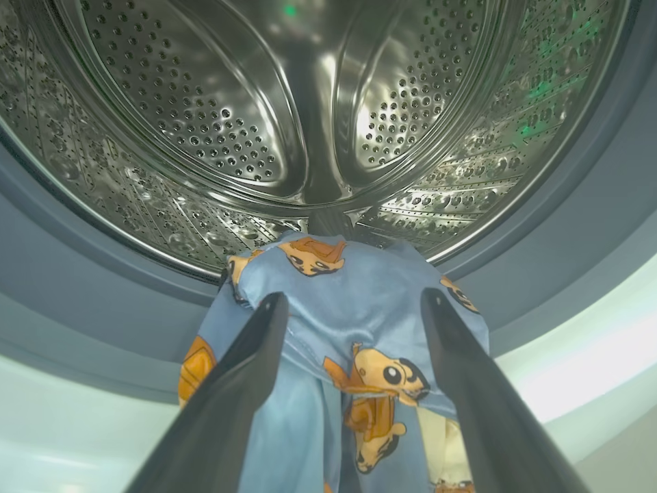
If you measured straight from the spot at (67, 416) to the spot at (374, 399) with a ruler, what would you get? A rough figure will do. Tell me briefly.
Roughly 14cm in a straight line.
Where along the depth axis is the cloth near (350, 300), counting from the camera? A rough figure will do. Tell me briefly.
I'd estimate 16cm.
